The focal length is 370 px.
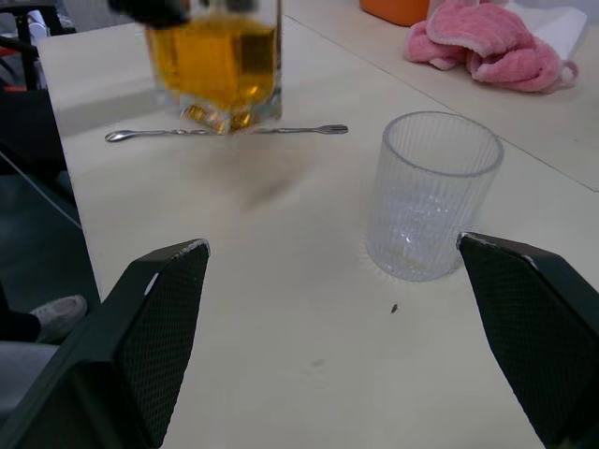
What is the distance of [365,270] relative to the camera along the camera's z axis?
264mm

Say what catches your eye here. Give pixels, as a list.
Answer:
- long spoon (197,132)

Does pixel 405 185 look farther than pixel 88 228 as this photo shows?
No

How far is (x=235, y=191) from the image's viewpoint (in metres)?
0.321

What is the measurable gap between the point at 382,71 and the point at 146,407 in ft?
1.646

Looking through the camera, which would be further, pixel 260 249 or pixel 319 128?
pixel 319 128

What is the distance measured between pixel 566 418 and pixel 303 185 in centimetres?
27.4

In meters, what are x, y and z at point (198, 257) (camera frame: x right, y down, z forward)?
(-0.026, 0.009, 0.092)

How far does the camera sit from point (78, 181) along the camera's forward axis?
1.071ft

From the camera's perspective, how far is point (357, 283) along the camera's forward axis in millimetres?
256

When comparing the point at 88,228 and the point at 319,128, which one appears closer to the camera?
the point at 88,228

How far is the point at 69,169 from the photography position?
337mm

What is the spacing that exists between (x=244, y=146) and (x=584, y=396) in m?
0.339

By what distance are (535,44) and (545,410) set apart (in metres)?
0.498

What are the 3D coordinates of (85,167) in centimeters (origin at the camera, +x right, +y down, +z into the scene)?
(-20.3, -4.9, 34.0)

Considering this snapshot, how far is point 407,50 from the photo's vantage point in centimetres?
50.3

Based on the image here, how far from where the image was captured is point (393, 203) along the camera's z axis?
22.4cm

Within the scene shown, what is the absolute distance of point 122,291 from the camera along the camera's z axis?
0.218 feet
